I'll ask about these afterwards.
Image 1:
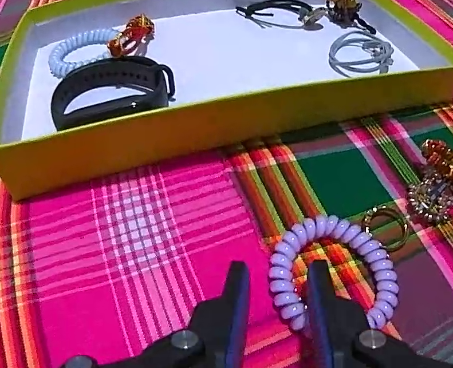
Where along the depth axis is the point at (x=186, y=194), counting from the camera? 15.2 cm, roughly.
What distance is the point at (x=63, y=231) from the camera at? Approximately 13.8 cm.
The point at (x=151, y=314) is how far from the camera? Roughly 12.1 cm.
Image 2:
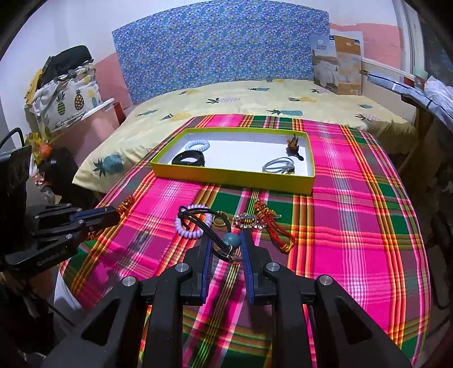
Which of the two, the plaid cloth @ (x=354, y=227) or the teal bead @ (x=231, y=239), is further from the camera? The plaid cloth lies farther out.
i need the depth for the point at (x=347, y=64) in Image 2 Looks like 82.1 cm.
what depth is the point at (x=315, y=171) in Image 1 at Roughly 16.3 cm.
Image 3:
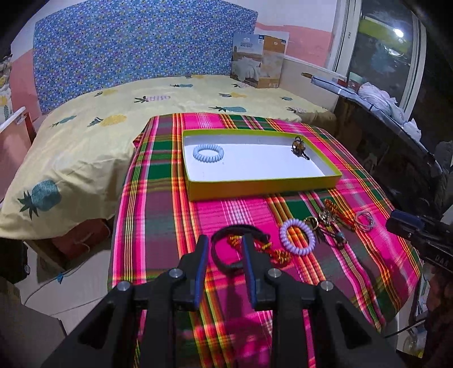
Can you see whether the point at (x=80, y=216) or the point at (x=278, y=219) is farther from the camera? The point at (x=80, y=216) is deeper.
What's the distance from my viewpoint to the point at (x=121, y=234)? Roughly 17.3 cm from the viewpoint.
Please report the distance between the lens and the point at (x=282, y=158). Around 33.4 cm.
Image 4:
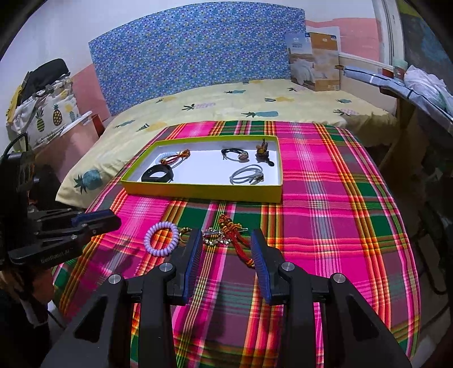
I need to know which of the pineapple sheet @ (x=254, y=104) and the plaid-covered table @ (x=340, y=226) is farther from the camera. It's the pineapple sheet.
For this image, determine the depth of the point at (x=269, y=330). Looks like 12.0 cm.
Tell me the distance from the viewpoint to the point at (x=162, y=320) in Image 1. Depth: 11.9 cm.
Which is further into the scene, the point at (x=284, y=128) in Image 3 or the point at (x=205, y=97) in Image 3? It would be the point at (x=205, y=97) in Image 3.
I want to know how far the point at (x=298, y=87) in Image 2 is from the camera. The point at (x=298, y=87) in Image 2 sits about 111.6 cm away.
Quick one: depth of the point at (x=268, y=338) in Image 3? Estimated at 11.7 cm.
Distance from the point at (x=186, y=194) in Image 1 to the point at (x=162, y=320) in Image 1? About 5.5 cm apart.
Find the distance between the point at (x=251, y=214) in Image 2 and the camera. About 22.9 cm.
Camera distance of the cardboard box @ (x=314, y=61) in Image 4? About 91.4 cm from the camera.
